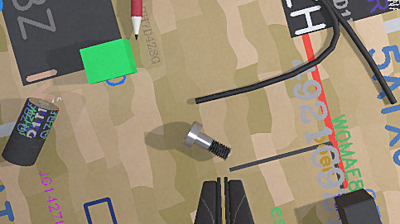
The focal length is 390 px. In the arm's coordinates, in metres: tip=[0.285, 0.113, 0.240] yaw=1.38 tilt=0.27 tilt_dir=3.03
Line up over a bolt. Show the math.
Bolt: at (204, 141)
Going straight down, the gripper lands at: (225, 109)
Error right in the image ≈ -0.017 m
Error up in the image ≈ -0.024 m
Image right, in the arm's axes = (cos(yaw), sin(yaw)) = (cos(1.38), sin(1.38)) = (0.190, 0.982)
Image up, in the arm's axes = (-sin(yaw), cos(yaw)) = (-0.982, 0.190)
Move = error right · image right + error up · image up = -0.017 · (0.190, 0.982) + (-0.024) · (-0.982, 0.190) = (0.020, -0.021) m
Goal = tip + move = (0.285, 0.113) + (0.020, -0.021) = (0.305, 0.092) m
Length of the move = √(0.020² + (-0.021)²) = 0.029 m
Lined up before the move (within 0.02 m)? 0.029 ≥ 0.02, so no
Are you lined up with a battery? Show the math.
Battery: at (30, 132)
Going straight down, the gripper lands at: (225, 109)
Error right in the image ≈ -0.155 m
Error up in the image ≈ -0.011 m
Image right, in the arm's axes = (cos(yaw), sin(yaw)) = (cos(1.38), sin(1.38)) = (0.190, 0.982)
Image up, in the arm's axes = (-sin(yaw), cos(yaw)) = (-0.982, 0.190)
Move = error right · image right + error up · image up = -0.155 · (0.190, 0.982) + (-0.011) · (-0.982, 0.190) = (-0.019, -0.154) m
Goal = tip + move = (0.285, 0.113) + (-0.019, -0.154) = (0.266, -0.041) m
Length of the move = √((-0.019)² + (-0.154)²) = 0.155 m
Lined up (within 0.02 m)? 0.155 ≥ 0.02, so no
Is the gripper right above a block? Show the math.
Block: at (108, 60)
Going straight down, the gripper lands at: (225, 109)
Error right in the image ≈ -0.092 m
Error up in the image ≈ 0.044 m
Image right, in the arm's axes = (cos(yaw), sin(yaw)) = (cos(1.38), sin(1.38)) = (0.190, 0.982)
Image up, in the arm's axes = (-sin(yaw), cos(yaw)) = (-0.982, 0.190)
Move = error right · image right + error up · image up = -0.092 · (0.190, 0.982) + 0.044 · (-0.982, 0.190) = (-0.061, -0.082) m
Goal = tip + move = (0.285, 0.113) + (-0.061, -0.082) = (0.224, 0.031) m
Length of the move = √((-0.061)² + (-0.082)²) = 0.102 m
Lined up (within 0.02 m)? 0.102 ≥ 0.02, so no
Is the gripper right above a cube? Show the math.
Cube: at (357, 208)
Going straight down, the gripper lands at: (225, 109)
Error right in the image ≈ 0.102 m
Error up in the image ≈ -0.079 m
Image right, in the arm's axes = (cos(yaw), sin(yaw)) = (cos(1.38), sin(1.38)) = (0.190, 0.982)
Image up, in the arm's axes = (-sin(yaw), cos(yaw)) = (-0.982, 0.190)
Move = error right · image right + error up · image up = 0.102 · (0.190, 0.982) + (-0.079) · (-0.982, 0.190) = (0.097, 0.085) m
Goal = tip + move = (0.285, 0.113) + (0.097, 0.085) = (0.382, 0.198) m
Length of the move = √(0.097² + 0.085²) = 0.129 m
Lined up (within 0.02 m)? 0.129 ≥ 0.02, so no
